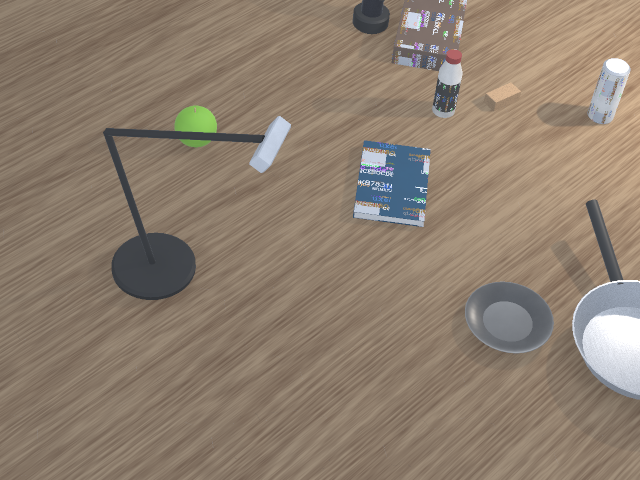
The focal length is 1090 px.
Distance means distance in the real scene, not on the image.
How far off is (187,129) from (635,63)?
3.248 ft

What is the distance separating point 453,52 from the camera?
82.62 inches

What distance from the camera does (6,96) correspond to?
84.81 inches

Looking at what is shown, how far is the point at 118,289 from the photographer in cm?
185.7

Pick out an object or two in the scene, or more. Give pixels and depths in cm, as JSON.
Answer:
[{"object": "box", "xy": [428, 32], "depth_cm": 229.2}, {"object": "can", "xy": [608, 90], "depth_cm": 213.5}]

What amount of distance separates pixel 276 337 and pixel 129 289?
26.3 centimetres

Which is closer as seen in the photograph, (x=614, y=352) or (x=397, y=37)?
(x=614, y=352)

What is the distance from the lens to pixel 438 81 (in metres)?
2.14

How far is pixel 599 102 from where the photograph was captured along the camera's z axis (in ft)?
7.10

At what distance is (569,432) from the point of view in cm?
172.4

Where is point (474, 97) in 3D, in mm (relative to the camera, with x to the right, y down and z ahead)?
(318, -293, 2235)

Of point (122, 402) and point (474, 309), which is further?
point (474, 309)

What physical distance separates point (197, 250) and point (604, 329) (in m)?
0.72

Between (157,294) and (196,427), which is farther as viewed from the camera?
(157,294)

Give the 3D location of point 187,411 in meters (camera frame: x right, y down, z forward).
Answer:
(-0.208, 0.270, 1.708)

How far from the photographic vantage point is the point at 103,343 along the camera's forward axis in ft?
5.85

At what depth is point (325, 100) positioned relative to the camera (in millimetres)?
2202

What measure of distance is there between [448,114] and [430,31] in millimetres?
219
